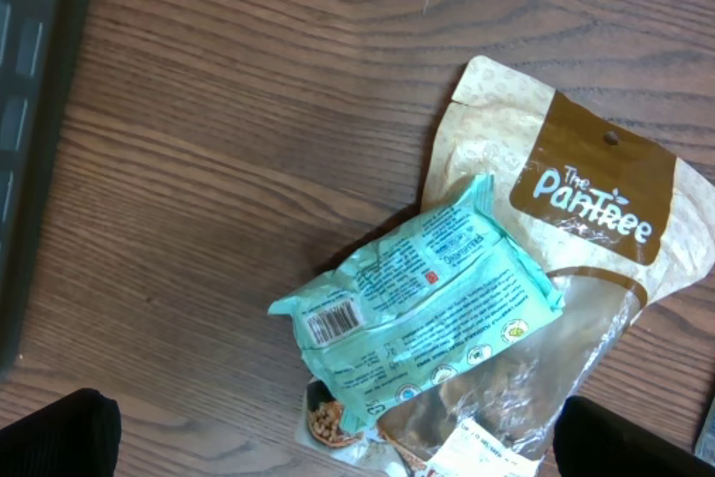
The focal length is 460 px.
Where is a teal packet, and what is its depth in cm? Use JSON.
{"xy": [437, 295], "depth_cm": 21.5}
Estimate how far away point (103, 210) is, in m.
0.27
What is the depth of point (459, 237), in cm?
20.6
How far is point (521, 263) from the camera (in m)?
0.20
